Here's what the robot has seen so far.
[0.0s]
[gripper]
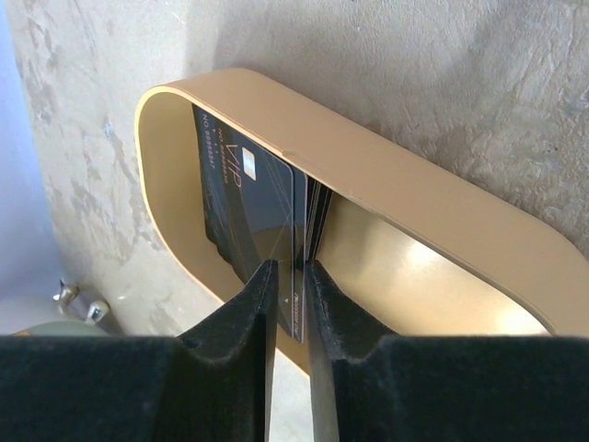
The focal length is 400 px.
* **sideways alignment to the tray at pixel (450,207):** Right 5 centimetres.
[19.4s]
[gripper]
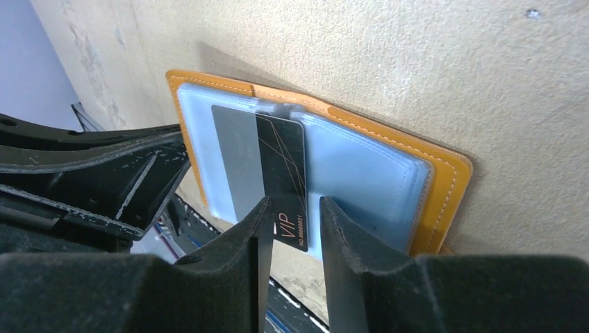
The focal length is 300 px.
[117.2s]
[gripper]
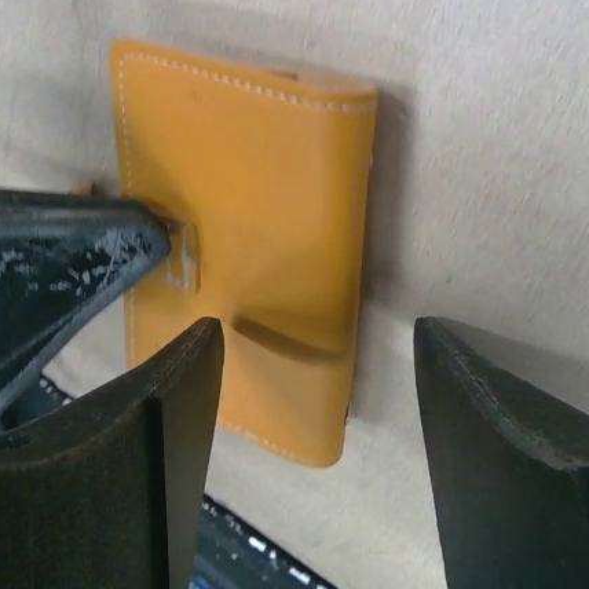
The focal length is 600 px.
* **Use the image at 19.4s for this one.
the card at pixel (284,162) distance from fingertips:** 2 centimetres.
